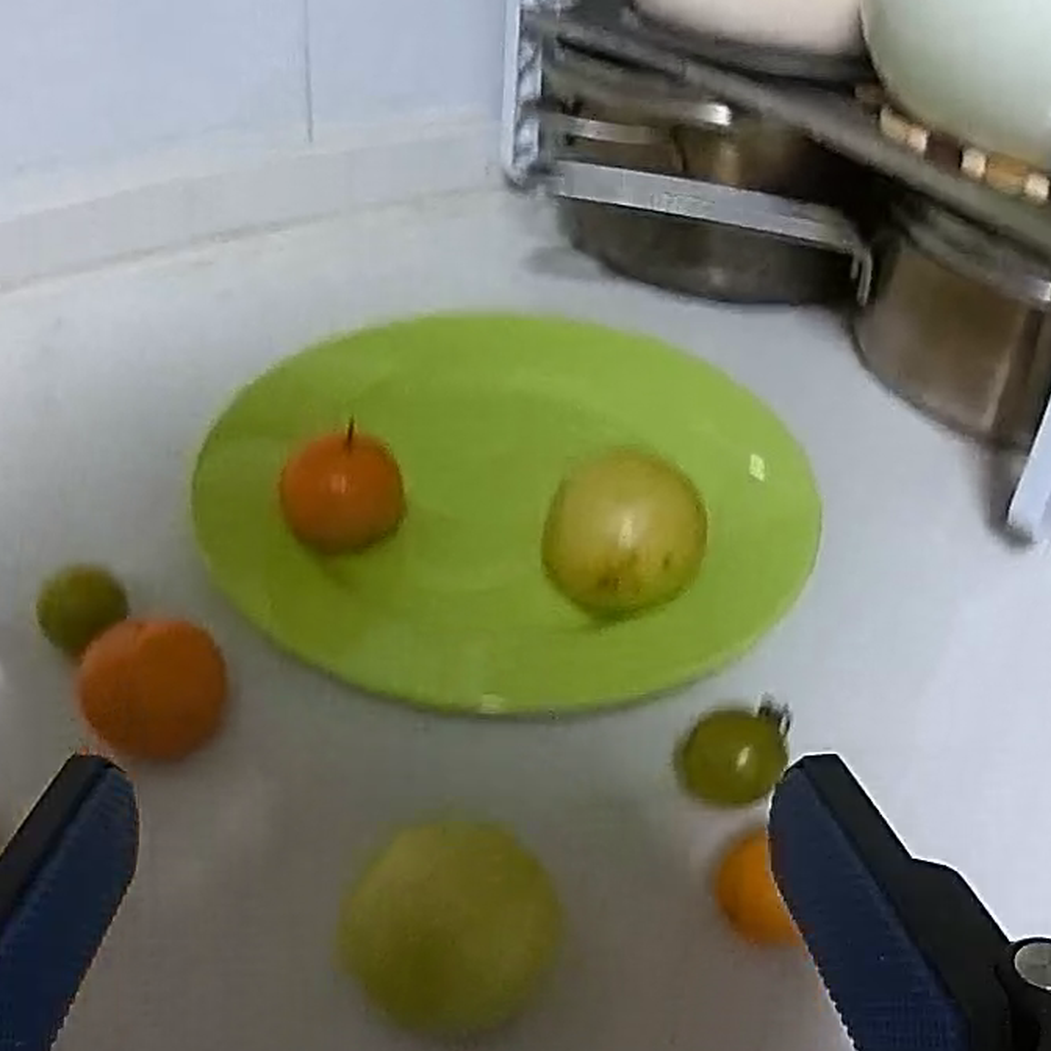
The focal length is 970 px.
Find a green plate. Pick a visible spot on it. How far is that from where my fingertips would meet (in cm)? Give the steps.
Where the fingertips would meet: pixel (464, 758), depth ≈ 12.9 cm
Green plate: pixel (452, 616), depth ≈ 29.5 cm
Forward = object depth - fingertip depth = 29.5 - 12.9 = 16.6 cm
Right of the fingertips ≈ -0.2 cm
Down from the fingertips ≈ 0.1 cm
Distance = √(forward² + right² + down²) = √(16.6² + (-0.2)² + 0.1²) = 16.6 cm
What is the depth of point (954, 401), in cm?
38.2
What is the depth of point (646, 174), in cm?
43.0
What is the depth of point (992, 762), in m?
0.251
